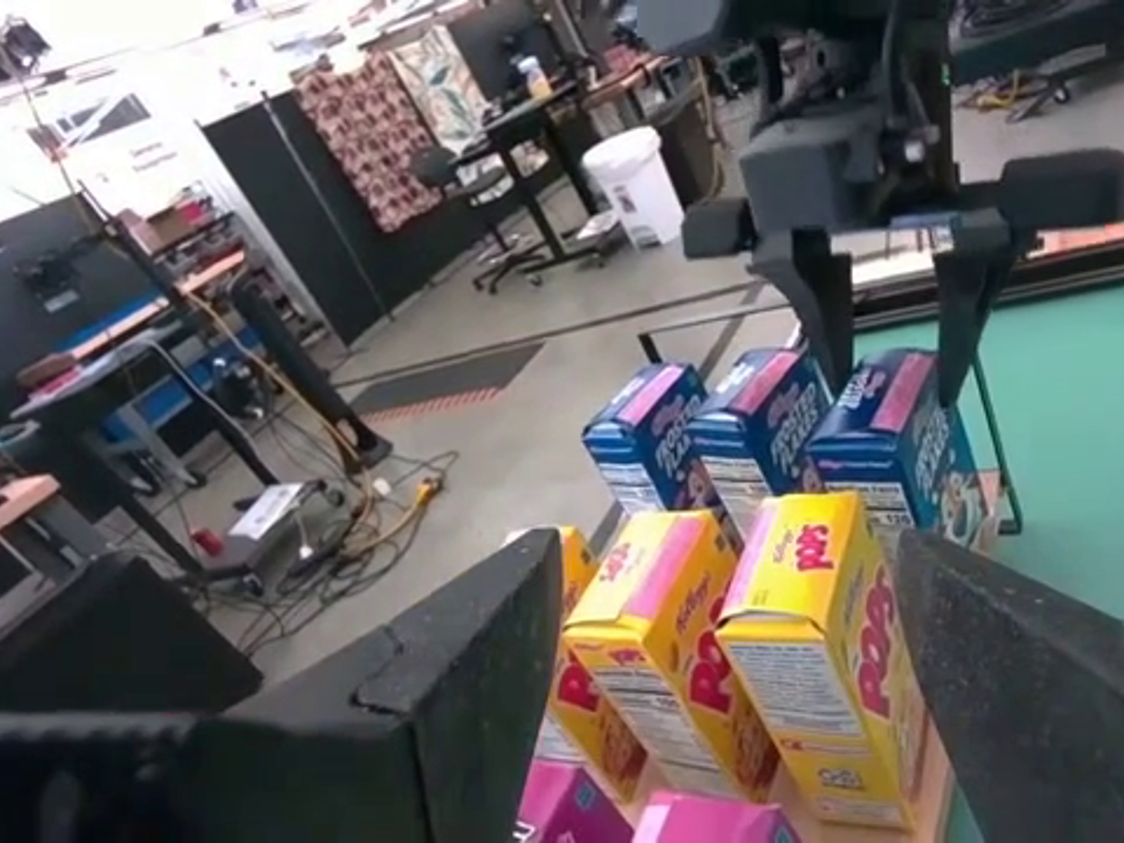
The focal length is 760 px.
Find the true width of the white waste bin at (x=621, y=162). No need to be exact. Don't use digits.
Thirty-six centimetres.
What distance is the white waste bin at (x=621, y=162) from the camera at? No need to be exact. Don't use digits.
Four hundred twenty centimetres.
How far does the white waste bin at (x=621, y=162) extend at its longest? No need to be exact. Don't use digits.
Sixty-two centimetres.
